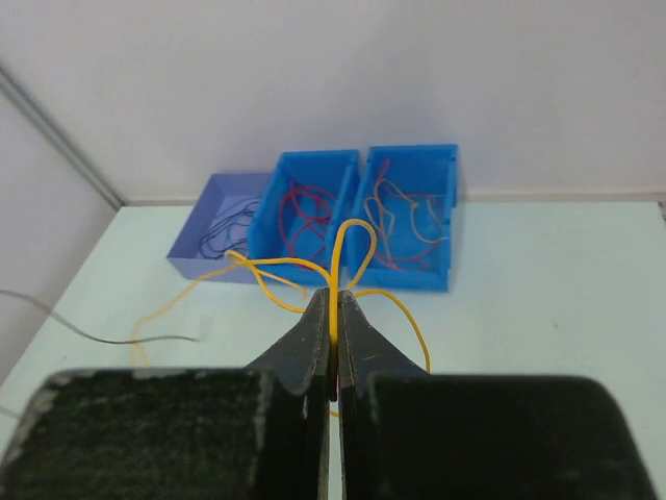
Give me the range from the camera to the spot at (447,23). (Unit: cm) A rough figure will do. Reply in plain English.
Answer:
53 centimeters, roughly.
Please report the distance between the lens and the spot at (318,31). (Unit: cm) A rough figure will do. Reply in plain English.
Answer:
Depth: 58 centimeters.
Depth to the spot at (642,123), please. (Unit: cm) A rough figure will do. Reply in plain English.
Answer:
The camera is 59 centimeters from the spot at (642,123).
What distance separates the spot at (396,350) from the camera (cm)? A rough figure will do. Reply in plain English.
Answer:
Somewhere near 9 centimeters.
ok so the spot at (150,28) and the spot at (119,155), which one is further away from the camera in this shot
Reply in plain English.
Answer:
Looks like the spot at (119,155).
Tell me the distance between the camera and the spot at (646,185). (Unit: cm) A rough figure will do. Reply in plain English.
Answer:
Close to 68 centimeters.
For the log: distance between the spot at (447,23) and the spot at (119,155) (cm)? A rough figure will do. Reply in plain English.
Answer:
I get 71 centimeters.
